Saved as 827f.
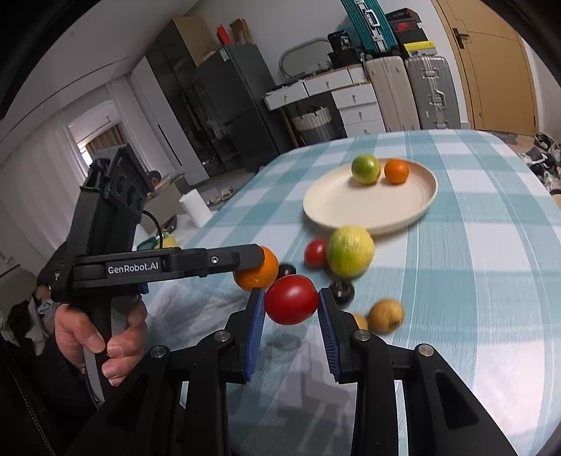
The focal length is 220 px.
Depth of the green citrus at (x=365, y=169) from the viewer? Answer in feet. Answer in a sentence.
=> I'd estimate 1.0 ft.
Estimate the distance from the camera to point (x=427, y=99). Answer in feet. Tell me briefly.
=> Roughly 3.8 ft from the viewpoint.
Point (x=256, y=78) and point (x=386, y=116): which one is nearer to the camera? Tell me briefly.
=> Closer: point (x=386, y=116)
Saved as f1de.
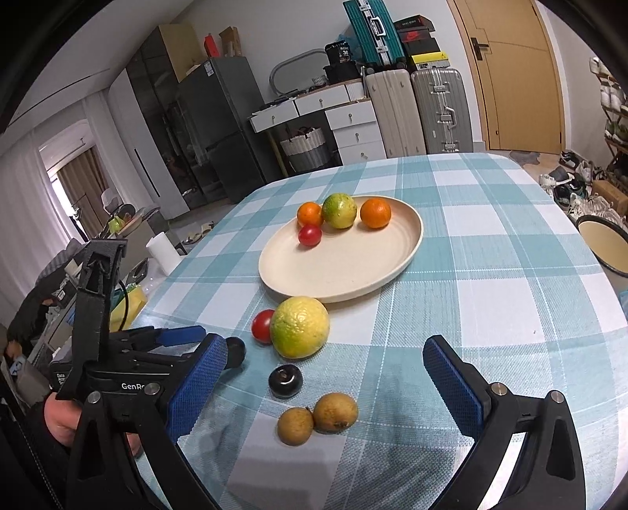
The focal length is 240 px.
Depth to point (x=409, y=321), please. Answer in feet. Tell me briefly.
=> Approximately 0.7 ft.
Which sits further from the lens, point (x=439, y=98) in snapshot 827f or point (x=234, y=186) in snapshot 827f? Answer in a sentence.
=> Point (x=234, y=186) in snapshot 827f is further.
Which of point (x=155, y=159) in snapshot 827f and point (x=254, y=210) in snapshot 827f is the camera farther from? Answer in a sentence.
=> The farther one is point (x=155, y=159) in snapshot 827f.
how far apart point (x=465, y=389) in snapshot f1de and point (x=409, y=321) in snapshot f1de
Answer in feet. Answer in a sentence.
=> It's about 0.4 ft.
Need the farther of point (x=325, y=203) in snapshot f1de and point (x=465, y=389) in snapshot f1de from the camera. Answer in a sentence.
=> My answer is point (x=325, y=203) in snapshot f1de.
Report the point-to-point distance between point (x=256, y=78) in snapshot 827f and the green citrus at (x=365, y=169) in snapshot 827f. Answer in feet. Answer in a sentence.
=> My estimate is 7.3 ft.
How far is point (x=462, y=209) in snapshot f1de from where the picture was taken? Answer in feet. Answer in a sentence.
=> The depth is 1.0 ft.
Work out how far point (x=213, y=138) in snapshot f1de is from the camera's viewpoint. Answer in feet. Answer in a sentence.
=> The depth is 6.2 ft.
